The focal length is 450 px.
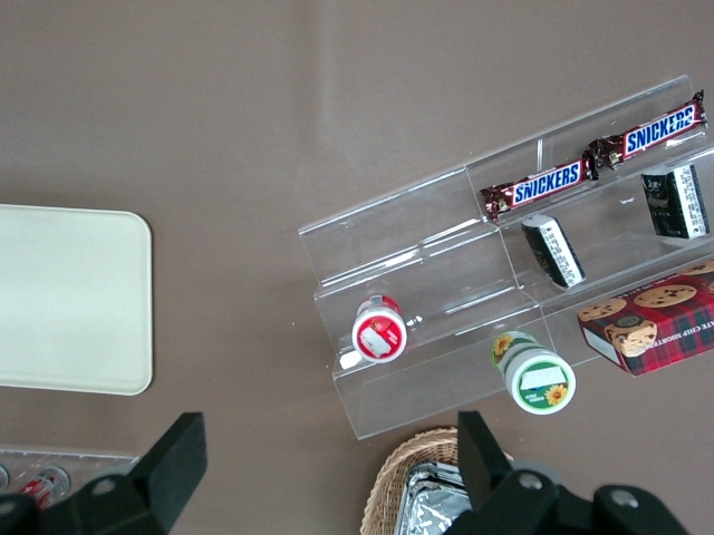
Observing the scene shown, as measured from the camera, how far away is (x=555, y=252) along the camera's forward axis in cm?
43.5

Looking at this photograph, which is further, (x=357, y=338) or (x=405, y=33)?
(x=405, y=33)

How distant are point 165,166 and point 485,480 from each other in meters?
0.580

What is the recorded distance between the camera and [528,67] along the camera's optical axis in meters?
0.542

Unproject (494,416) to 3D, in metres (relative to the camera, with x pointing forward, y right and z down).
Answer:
(0.610, 0.180, 0.210)

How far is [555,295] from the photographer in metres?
0.496

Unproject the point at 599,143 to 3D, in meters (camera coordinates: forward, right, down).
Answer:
(0.480, 0.254, -0.131)

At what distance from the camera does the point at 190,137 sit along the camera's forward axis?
57.2 cm

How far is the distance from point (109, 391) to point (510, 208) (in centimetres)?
59.0

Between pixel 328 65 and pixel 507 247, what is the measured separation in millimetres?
322

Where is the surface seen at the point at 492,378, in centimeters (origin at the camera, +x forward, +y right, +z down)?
(51.0, 14.8, 13.2)

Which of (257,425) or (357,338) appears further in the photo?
(257,425)

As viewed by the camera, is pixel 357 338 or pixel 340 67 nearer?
pixel 357 338

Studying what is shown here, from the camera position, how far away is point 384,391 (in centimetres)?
55.1

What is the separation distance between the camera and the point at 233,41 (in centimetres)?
55.0

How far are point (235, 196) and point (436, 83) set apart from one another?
29.2cm

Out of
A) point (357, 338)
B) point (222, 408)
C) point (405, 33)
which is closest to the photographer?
point (357, 338)

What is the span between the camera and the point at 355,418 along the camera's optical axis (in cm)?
50.2

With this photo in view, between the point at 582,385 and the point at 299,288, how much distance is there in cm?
39.7

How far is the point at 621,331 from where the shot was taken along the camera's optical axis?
361 mm

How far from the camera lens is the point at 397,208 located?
568 millimetres

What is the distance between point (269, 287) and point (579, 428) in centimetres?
46.0

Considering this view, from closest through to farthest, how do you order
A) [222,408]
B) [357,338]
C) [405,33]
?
[357,338] < [405,33] < [222,408]
